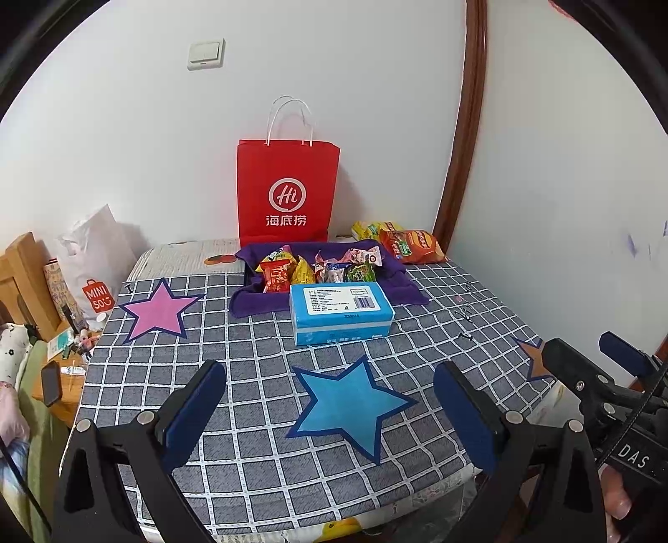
camera range to pixel (282, 221): 59 cm
closer to viewer pixel (482, 440) vs pixel (491, 336): pixel (482, 440)
pixel (314, 491) z-depth: 21 cm
